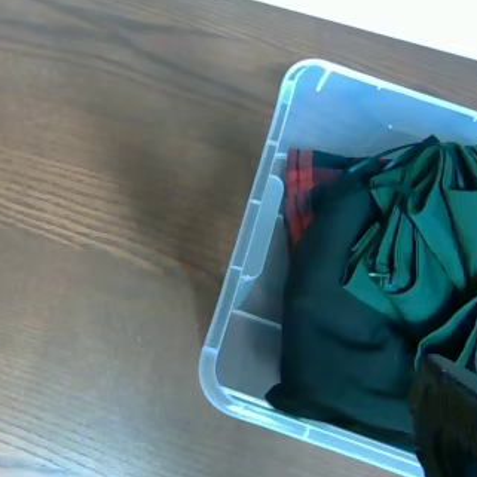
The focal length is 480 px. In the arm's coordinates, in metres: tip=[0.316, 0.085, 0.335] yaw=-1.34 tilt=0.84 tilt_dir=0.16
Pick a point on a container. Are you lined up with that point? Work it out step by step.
Container: pixel (346, 113)
Spot straight below the gripper: (132, 397)
Error right in the picture ≈ 0.176 m
Error up in the picture ≈ 0.234 m
Picture right, in the arm's axes = (cos(yaw), sin(yaw)) = (cos(-1.34), sin(-1.34)) = (0.229, -0.973)
Picture up, in the arm's axes = (-sin(yaw), cos(yaw)) = (0.973, 0.229)
Move = error right × picture right + error up × picture up = 0.176 × (0.229, -0.973) + 0.234 × (0.973, 0.229) = (0.268, -0.118) m
New position = tip + move = (0.316, 0.085) + (0.268, -0.118) = (0.584, -0.033) m
Length of the move = √(0.268² + (-0.118)²) = 0.293 m
Lined up (within 0.02 m)? 0.293 ≥ 0.02, so no
